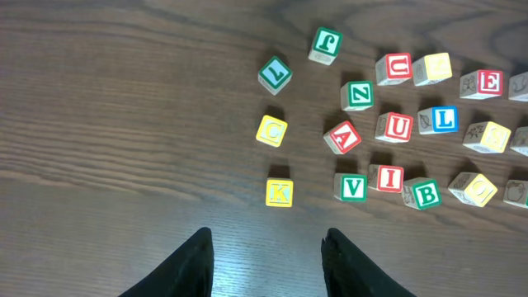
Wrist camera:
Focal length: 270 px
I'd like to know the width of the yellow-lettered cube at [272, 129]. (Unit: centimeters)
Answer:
3.0
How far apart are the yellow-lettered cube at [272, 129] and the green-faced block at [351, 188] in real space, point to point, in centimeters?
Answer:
11.4
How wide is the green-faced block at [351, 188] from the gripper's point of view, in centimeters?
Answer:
3.7
